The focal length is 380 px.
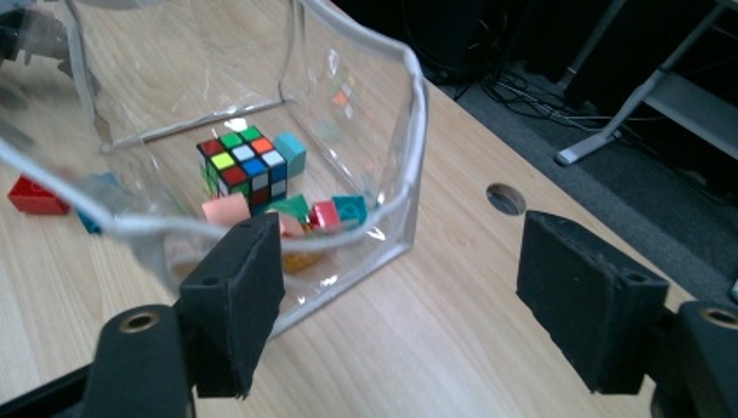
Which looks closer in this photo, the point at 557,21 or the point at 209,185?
the point at 209,185

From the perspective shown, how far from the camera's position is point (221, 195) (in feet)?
1.04

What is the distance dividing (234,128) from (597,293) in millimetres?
410

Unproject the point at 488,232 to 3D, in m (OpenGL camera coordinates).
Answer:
(0.127, -0.025, -0.404)

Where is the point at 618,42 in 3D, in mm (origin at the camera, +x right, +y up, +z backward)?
(1130, 751, -1698)

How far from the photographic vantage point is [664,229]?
4.938 feet

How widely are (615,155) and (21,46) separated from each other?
205.0 cm

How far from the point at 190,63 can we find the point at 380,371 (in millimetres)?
429

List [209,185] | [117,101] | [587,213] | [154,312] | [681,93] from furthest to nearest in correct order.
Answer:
[681,93]
[587,213]
[117,101]
[209,185]
[154,312]

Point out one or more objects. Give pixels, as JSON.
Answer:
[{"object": "bag", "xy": [383, 209]}]

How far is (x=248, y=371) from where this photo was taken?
71 millimetres

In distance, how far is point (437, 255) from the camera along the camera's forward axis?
370mm

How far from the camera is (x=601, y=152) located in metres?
1.75

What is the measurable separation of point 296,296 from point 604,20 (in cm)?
214.3

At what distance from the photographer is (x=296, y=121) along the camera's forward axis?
1.463ft

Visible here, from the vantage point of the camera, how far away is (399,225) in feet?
1.24

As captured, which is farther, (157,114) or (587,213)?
(587,213)

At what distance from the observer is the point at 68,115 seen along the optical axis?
14.88 inches
